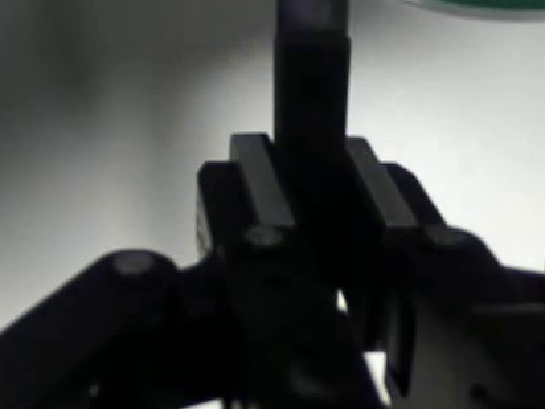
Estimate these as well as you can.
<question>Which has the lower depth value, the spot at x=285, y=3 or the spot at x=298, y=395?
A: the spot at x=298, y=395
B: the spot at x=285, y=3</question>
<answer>A: the spot at x=298, y=395</answer>
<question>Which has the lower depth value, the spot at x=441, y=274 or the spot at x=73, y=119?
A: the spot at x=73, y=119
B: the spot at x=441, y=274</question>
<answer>B: the spot at x=441, y=274</answer>
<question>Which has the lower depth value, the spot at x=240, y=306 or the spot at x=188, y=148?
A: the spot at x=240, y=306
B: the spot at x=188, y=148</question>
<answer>A: the spot at x=240, y=306</answer>
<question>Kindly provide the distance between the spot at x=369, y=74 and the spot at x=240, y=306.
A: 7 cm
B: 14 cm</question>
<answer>B: 14 cm</answer>
